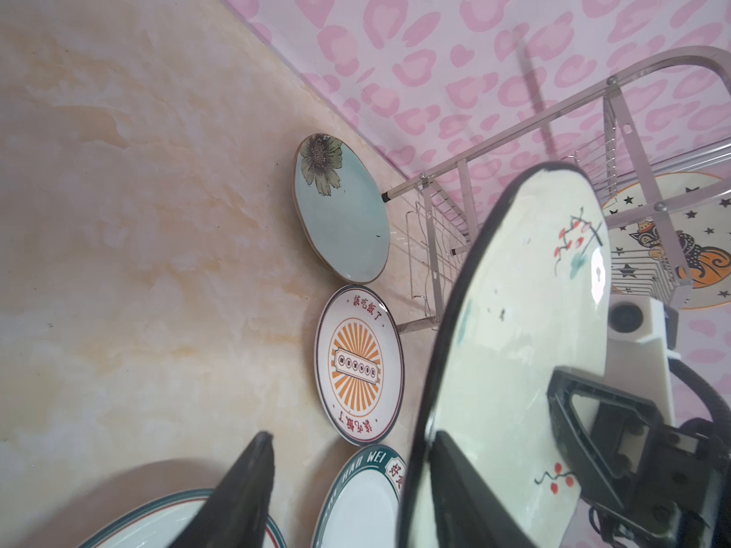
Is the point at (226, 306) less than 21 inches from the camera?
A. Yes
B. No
A.
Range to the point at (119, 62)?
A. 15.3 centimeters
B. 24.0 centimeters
B.
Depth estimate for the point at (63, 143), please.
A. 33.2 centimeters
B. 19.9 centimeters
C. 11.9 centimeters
B.
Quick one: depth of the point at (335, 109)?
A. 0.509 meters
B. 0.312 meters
A.
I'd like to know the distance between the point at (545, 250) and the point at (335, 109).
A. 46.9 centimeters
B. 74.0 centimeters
A.
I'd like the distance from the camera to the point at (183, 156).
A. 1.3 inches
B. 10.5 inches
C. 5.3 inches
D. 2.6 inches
B.
